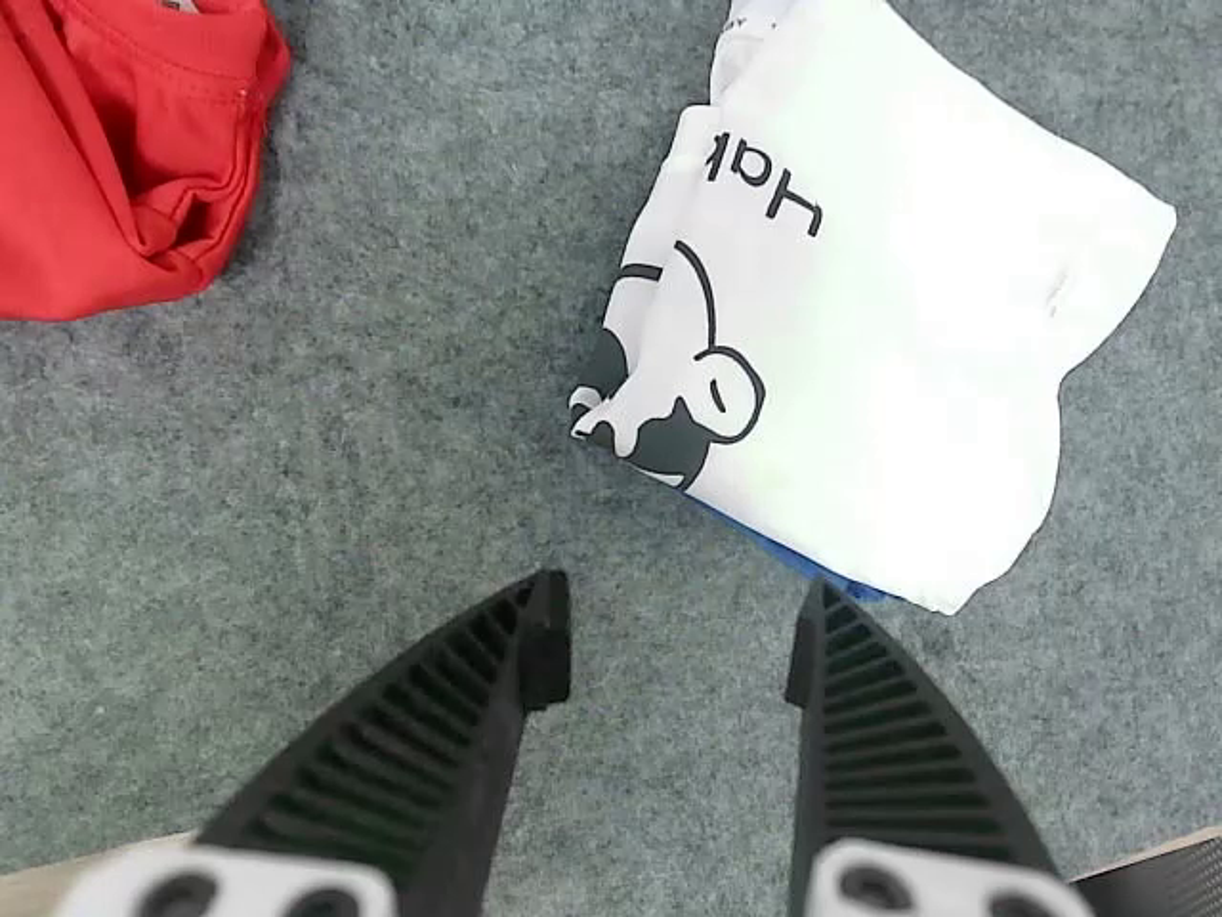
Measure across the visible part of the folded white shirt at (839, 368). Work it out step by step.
Physical size ≈ 15.5 cm
Endpoints: (763, 538), (970, 77)
Apparent size = √((970 − 763)² + (538 − 77)²) = 505 px
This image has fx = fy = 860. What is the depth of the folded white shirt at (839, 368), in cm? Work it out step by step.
Distance from the camera = focal length × physical size ÷ apparent size = 860 × 15.5 ÷ 505 = 26.4 cm
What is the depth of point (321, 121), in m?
0.264
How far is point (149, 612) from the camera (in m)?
0.257
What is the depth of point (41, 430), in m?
0.250
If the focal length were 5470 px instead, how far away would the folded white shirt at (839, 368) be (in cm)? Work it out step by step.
Distance from the camera = focal length × physical size ÷ apparent size = 5470 × 15.5 ÷ 505 = 167.9 cm
